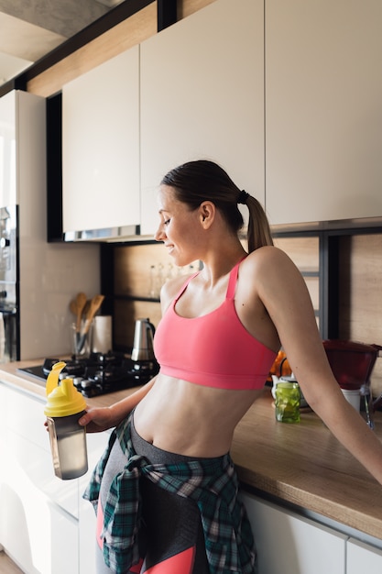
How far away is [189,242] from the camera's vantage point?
117 centimetres

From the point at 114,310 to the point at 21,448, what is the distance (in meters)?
0.94

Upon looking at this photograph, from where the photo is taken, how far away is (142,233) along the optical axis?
6.13ft

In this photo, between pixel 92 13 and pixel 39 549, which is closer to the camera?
pixel 39 549

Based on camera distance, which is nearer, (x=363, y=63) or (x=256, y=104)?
(x=363, y=63)

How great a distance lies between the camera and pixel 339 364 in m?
1.42

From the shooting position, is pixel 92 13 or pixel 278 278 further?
pixel 92 13

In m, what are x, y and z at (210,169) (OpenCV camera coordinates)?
(0.05, -0.28, 1.16)

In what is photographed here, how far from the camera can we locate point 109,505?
1.10m

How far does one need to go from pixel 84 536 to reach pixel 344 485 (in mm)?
1032

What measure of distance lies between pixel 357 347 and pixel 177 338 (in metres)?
0.60

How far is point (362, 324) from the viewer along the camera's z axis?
5.52 ft

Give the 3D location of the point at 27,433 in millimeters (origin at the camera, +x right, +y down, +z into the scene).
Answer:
(-690, 615, 2033)

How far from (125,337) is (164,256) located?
1.84 feet

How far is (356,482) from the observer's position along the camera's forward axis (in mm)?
1048

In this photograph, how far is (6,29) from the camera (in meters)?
2.42

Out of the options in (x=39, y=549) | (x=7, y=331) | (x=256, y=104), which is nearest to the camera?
(x=256, y=104)

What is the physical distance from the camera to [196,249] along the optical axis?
1.18 meters

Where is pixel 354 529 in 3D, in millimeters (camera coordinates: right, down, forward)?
(320, 475, 948)

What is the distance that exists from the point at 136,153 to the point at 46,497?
4.60 ft

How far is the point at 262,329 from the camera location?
1.05 meters

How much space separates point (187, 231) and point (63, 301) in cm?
159

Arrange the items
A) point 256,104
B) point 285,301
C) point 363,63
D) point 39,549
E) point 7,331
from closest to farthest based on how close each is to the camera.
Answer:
point 285,301 → point 363,63 → point 256,104 → point 39,549 → point 7,331
